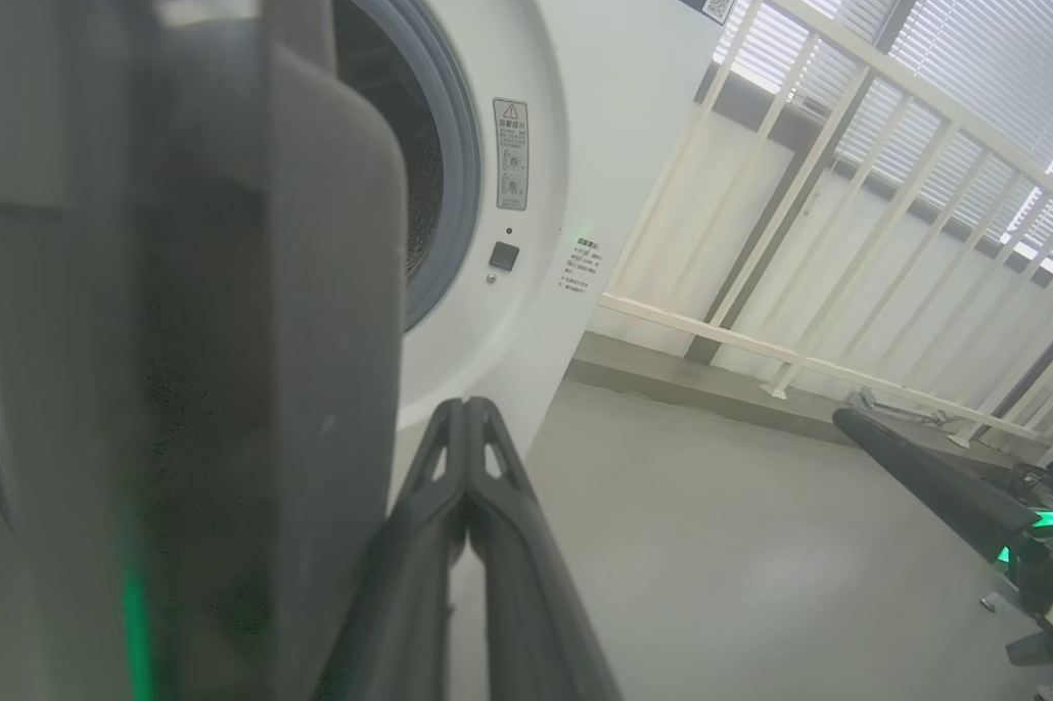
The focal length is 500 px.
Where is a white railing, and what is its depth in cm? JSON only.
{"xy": [967, 288], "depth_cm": 162.7}
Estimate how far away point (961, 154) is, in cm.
139.4
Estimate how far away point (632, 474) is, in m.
1.12
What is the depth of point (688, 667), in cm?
70.3
